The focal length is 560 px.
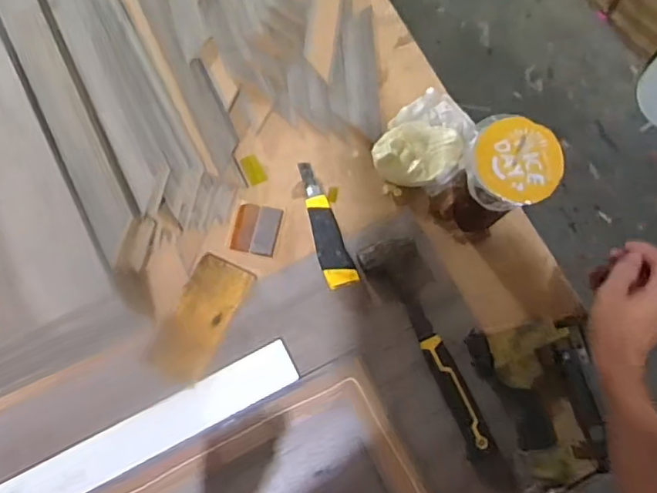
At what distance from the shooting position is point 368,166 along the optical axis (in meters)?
0.75

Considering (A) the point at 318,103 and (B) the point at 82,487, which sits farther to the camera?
(A) the point at 318,103

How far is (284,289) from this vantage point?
27.63 inches

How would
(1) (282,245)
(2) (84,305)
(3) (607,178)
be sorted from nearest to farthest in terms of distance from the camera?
(2) (84,305)
(1) (282,245)
(3) (607,178)

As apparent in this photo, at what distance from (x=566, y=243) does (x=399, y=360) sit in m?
1.17

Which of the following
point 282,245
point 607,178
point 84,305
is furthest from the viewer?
point 607,178

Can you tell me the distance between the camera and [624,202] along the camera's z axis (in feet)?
5.48

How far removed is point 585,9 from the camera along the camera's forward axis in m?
1.79

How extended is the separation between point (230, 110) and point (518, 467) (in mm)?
574

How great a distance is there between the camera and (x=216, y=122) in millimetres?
743

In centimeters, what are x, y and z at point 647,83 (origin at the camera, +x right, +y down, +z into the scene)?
(95.4, -48.8, 168.6)

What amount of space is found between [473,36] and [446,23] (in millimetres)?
99

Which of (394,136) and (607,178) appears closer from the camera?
(394,136)

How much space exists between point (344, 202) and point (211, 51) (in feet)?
0.90

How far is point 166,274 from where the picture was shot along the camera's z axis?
709 millimetres

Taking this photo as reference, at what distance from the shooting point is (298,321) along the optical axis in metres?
0.69

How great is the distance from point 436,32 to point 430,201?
50.09 inches

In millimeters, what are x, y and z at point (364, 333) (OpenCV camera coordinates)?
(44, 107, 690)

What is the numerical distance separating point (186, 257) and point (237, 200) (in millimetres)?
101

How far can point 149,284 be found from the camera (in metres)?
0.70

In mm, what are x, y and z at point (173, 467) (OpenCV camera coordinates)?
(-179, 256, 652)

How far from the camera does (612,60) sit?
175.6 cm

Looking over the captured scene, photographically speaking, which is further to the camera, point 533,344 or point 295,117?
point 295,117
